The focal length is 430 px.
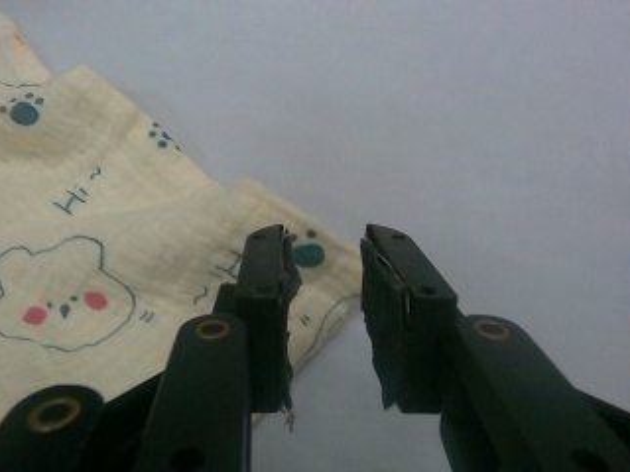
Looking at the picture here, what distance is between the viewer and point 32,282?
0.156 meters

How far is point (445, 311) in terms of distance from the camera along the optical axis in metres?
0.075

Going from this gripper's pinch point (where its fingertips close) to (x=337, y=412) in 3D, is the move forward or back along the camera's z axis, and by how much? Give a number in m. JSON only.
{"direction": "forward", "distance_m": 0.026}

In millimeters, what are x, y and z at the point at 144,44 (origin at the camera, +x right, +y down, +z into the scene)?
(-88, -99, 214)

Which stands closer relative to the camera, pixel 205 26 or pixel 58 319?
pixel 58 319

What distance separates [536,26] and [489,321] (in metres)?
0.197

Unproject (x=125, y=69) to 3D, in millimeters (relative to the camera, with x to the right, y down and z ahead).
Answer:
(-95, -83, 207)

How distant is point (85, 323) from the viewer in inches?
5.89

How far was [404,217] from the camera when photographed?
169 millimetres

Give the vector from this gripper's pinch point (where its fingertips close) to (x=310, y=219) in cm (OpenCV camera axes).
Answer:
(-0.4, -1.3, 5.3)

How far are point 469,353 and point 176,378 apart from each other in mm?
44

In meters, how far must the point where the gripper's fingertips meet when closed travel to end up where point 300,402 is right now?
0.056

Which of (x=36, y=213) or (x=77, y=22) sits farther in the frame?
(x=77, y=22)

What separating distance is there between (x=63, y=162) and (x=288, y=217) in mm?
103

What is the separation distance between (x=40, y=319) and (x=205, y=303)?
0.062 meters

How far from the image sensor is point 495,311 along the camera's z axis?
0.501ft

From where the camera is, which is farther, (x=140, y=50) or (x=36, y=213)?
(x=140, y=50)

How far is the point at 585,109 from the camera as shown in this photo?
0.630 feet

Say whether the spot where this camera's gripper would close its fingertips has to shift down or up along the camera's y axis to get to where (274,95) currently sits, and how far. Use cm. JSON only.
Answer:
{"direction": "up", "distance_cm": 7.1}

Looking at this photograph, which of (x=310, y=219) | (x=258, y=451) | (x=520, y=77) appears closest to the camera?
(x=258, y=451)

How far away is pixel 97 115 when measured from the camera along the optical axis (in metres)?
0.182

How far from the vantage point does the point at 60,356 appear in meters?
0.140

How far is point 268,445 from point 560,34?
224 millimetres

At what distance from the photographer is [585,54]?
20.6cm

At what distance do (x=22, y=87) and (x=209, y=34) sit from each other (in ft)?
0.309

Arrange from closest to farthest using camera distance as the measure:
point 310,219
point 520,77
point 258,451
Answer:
point 258,451, point 310,219, point 520,77

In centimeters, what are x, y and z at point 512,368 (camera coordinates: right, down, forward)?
(2.8, 1.9, 6.3)
